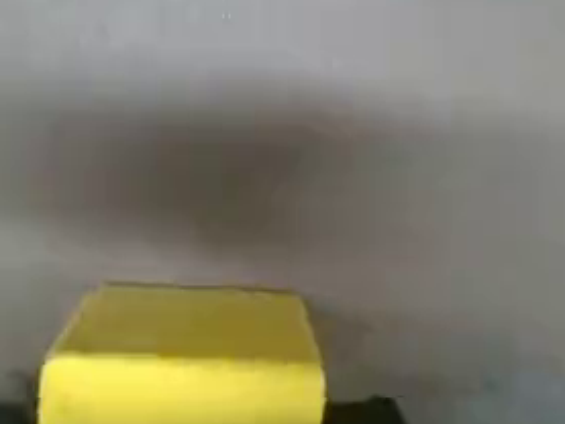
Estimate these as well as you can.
the surface at (243, 325) camera distance	15.5 centimetres.
the surface at (268, 147) depth estimate	17.8 centimetres.
d(the surface at (243, 325), the surface at (249, 333))	0.5 centimetres.
range to the surface at (523, 215)	18.5 centimetres.
